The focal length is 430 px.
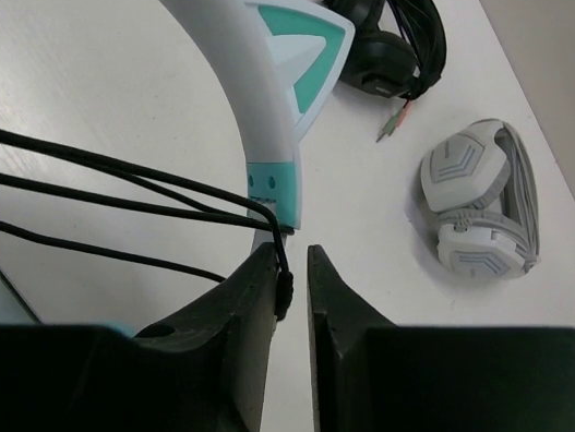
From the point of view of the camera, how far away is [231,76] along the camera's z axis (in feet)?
0.433

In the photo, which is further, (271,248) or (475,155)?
(475,155)

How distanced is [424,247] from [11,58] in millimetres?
433

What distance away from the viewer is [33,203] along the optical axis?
12.08 inches

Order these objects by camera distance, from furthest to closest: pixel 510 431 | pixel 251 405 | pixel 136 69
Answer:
1. pixel 136 69
2. pixel 251 405
3. pixel 510 431

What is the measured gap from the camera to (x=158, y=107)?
35.8 cm

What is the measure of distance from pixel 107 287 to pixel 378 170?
29.7 cm

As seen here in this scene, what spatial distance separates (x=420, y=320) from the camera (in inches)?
18.89

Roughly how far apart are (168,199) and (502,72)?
548 mm

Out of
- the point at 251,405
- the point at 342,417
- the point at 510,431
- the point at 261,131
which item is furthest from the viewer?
the point at 261,131

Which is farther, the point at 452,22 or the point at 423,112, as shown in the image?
the point at 452,22

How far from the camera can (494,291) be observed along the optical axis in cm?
55.5

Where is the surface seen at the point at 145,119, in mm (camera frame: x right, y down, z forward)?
(-116, -79, 352)

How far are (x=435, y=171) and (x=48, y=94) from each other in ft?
1.205

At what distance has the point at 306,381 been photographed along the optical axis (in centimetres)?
39.7

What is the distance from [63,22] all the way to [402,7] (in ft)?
1.241

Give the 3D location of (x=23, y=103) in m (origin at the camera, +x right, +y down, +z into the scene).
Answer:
(-0.189, -0.081, 0.310)

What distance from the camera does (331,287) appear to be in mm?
101

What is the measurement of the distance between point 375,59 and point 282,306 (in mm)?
327

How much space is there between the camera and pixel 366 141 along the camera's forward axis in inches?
18.56

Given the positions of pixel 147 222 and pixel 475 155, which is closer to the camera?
pixel 147 222

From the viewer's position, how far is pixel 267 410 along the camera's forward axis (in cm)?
37.6

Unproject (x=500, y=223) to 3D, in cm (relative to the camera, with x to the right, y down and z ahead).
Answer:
(21.5, 0.7, 42.1)
